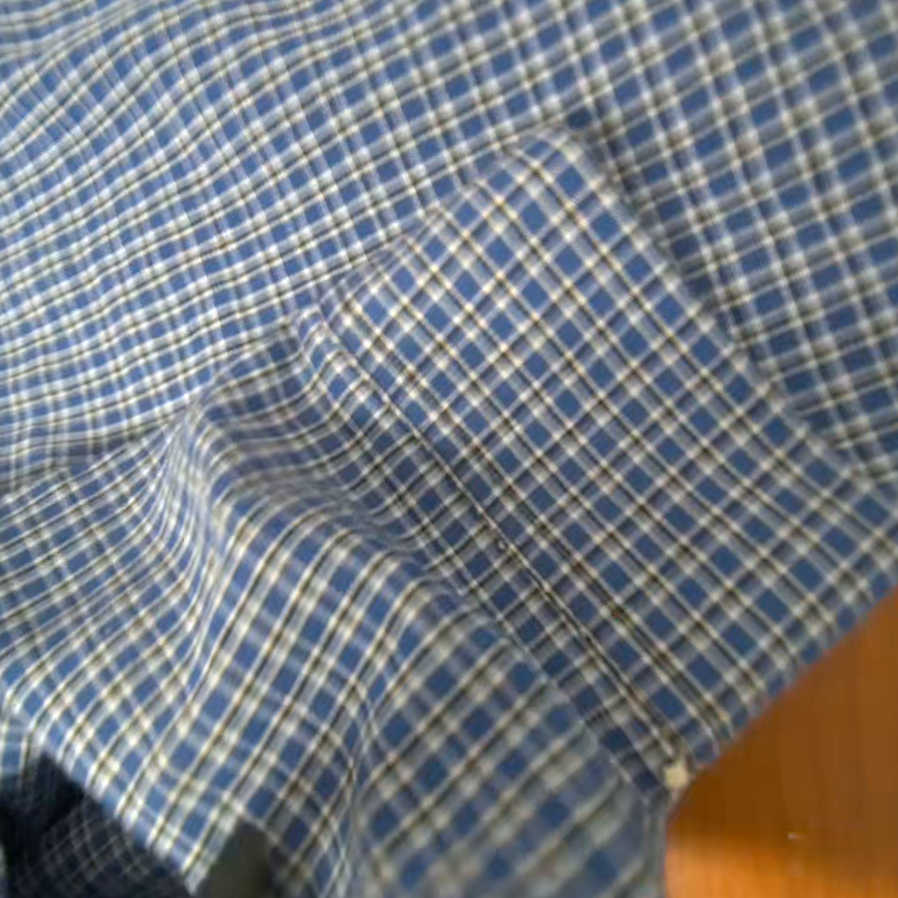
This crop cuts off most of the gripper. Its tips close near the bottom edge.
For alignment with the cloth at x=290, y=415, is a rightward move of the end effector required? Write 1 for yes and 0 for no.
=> 0
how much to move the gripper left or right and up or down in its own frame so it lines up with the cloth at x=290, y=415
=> 1 inch to the left, 2 inches up
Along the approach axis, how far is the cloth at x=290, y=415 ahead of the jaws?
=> around 2 inches
